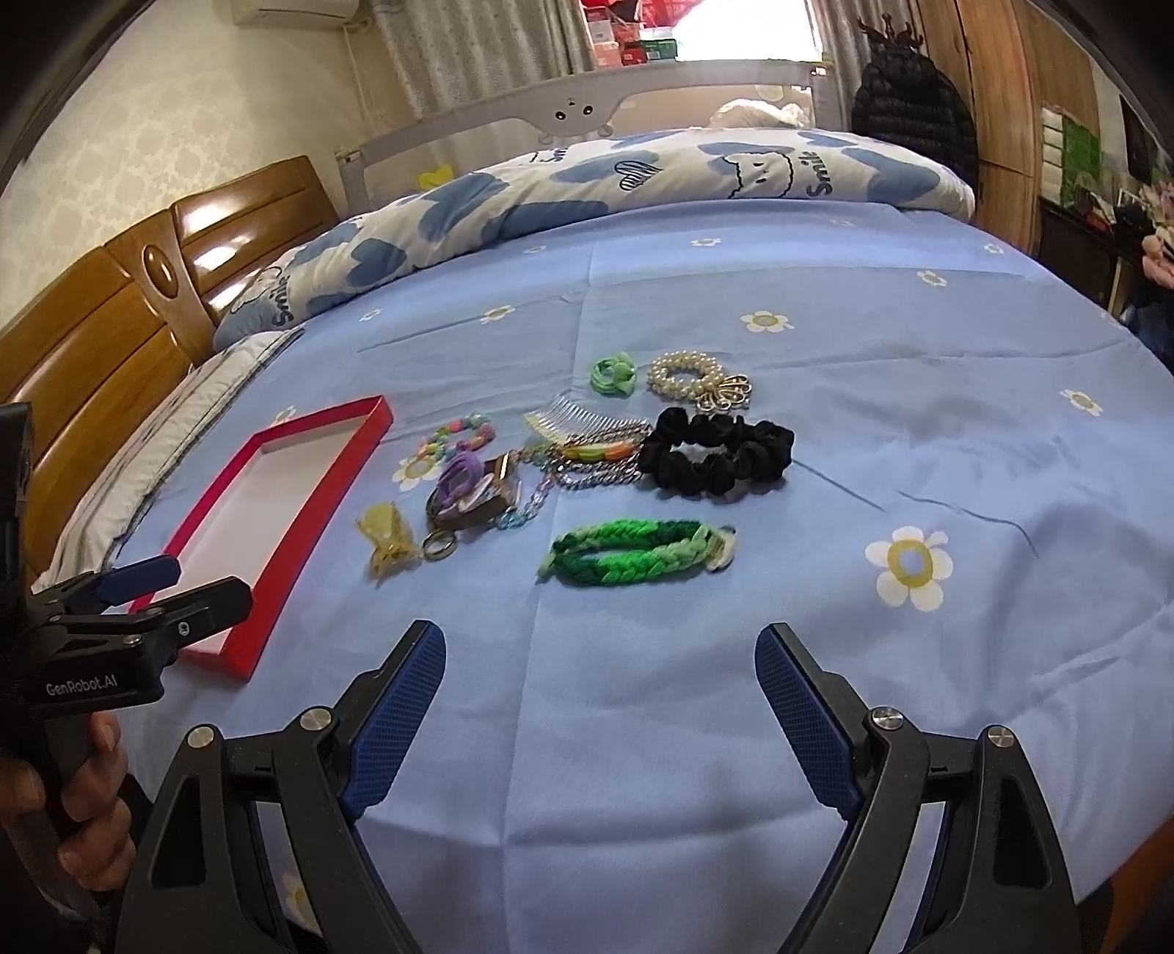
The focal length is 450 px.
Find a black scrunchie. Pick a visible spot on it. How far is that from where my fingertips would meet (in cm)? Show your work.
Where the fingertips would meet: at (601, 629), depth ~ 12.9 cm
Black scrunchie: at (756, 452), depth ~ 22.9 cm
Ahead = object depth - fingertip depth = 22.9 - 12.9 = 10.0 cm
Right of the fingertips ~ 8.3 cm
Down from the fingertips ~ -6.4 cm
Total distance = sqrt(ahead**2 + right**2 + down**2) = sqrt(10.0**2 + 8.3**2 + (-6.4)**2) = 14.5 cm
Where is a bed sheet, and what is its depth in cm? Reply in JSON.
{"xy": [601, 783], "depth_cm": 14.1}
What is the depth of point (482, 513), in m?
0.258
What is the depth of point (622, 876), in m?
0.114
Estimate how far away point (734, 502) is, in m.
0.234
